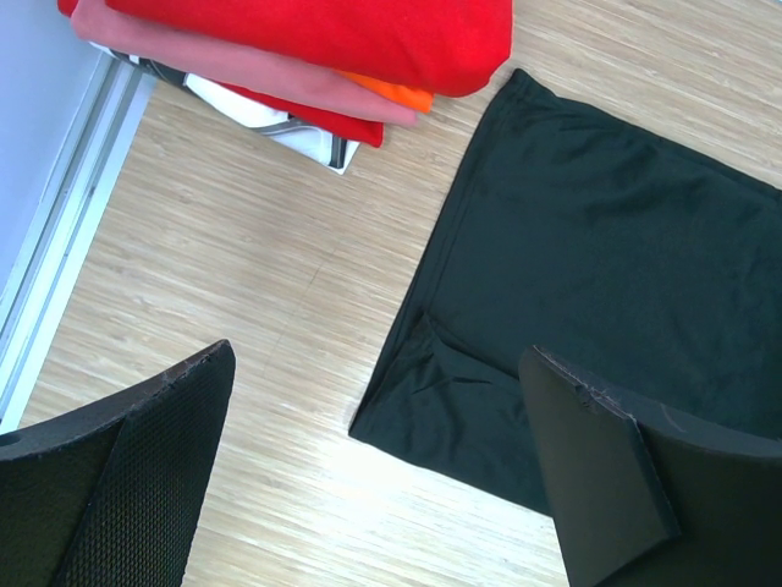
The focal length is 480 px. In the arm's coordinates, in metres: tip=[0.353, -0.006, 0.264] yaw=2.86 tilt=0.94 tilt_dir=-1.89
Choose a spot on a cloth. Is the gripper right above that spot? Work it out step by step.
Cloth: pixel (595, 241)
Where the gripper would land: (369, 335)
Gap right in the image ≈ 0.192 m
Gap up in the image ≈ 0.080 m
Image right, in the arm's axes = (cos(yaw), sin(yaw)) = (cos(2.86), sin(2.86)) = (-0.961, 0.278)
Image up, in the arm's axes = (-sin(yaw), cos(yaw)) = (-0.278, -0.961)
Move = gap right * image right + gap up * image up = 0.192 * (-0.961, 0.278) + 0.080 * (-0.278, -0.961) = (-0.207, -0.024) m
New position = tip + move = (0.353, -0.006) + (-0.207, -0.024) = (0.146, -0.030) m
Distance to move = sqrt((-0.207)^2 + (-0.024)^2) = 0.208 m
Lined up (within 0.02 m)? 0.208 >= 0.02, so no
